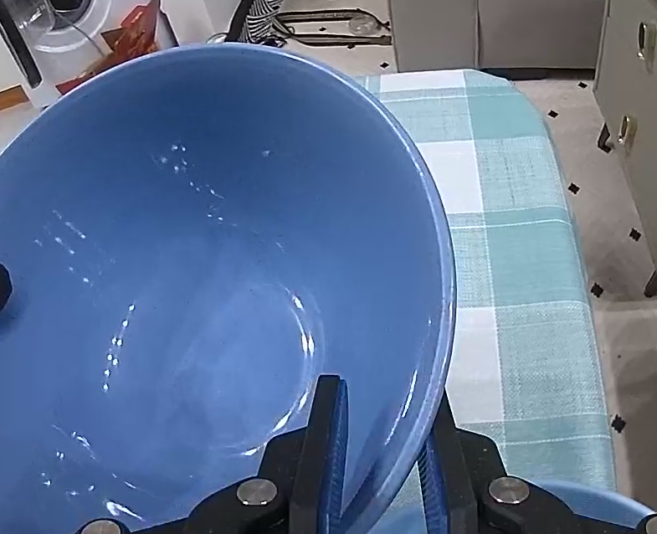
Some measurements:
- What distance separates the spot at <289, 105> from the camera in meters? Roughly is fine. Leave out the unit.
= 0.15
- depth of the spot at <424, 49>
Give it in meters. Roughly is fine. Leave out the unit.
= 1.05
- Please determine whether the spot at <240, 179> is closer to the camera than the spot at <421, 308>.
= No.
